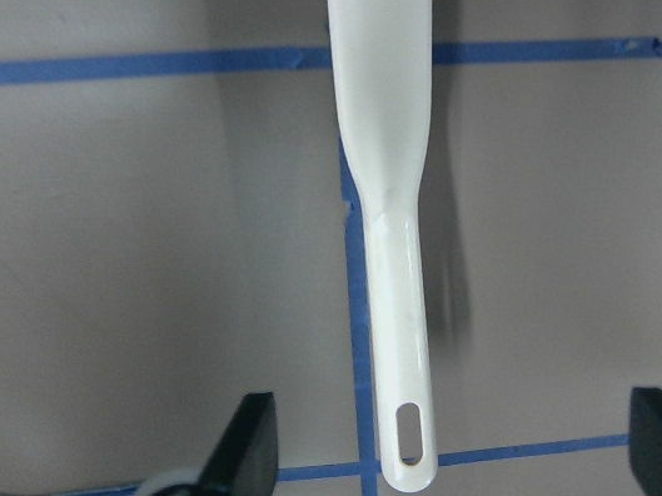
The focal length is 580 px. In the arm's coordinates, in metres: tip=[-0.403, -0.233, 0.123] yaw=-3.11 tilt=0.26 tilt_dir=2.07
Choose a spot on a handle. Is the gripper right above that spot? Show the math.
Handle: at (391, 233)
Going straight down, the gripper lands at: (406, 255)
Gap right in the image: about -0.007 m
Gap up in the image: about 0.010 m
Image right, in the arm's axes = (cos(yaw), sin(yaw)) = (cos(-3.11), sin(-3.11)) = (-1.000, -0.032)
Image up, in the arm's axes = (-sin(yaw), cos(yaw)) = (0.032, -1.000)
Move = gap right * image right + gap up * image up = -0.007 * (-1.000, -0.032) + 0.010 * (0.032, -1.000) = (0.007, -0.010) m
New position = tip + move = (-0.403, -0.233) + (0.007, -0.010) = (-0.396, -0.243) m
Length of the move = sqrt(0.007^2 + (-0.010)^2) = 0.012 m
Lined up (within 0.02 m)? 0.012 < 0.02, so yes
